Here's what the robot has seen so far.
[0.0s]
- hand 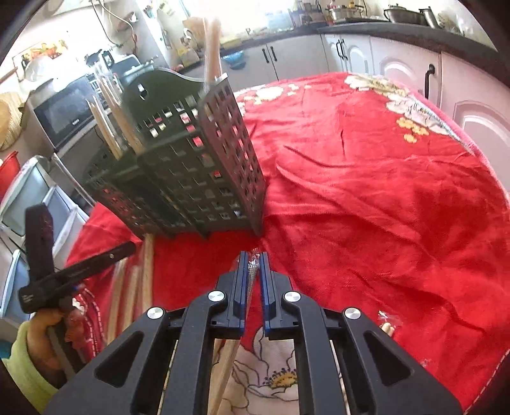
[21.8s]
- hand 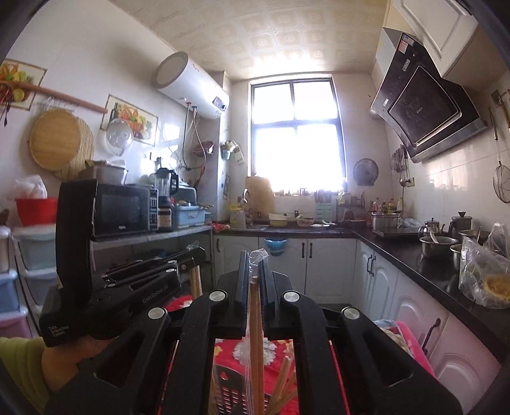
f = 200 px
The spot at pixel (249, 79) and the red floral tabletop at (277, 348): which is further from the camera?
the spot at pixel (249, 79)
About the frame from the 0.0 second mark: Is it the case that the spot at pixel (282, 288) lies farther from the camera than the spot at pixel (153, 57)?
no
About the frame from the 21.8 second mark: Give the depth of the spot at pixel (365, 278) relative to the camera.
around 1.104 m
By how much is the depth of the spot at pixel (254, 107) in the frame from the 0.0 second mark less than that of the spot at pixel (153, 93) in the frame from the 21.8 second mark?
1.034 m
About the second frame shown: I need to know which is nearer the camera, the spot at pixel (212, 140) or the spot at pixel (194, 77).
the spot at pixel (194, 77)
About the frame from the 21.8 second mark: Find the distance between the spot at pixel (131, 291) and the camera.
around 0.096 m
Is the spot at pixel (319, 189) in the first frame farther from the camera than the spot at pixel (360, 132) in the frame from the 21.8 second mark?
no
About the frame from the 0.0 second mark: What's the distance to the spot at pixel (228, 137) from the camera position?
around 0.130 m
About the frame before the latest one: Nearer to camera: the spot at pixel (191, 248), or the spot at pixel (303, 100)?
the spot at pixel (191, 248)
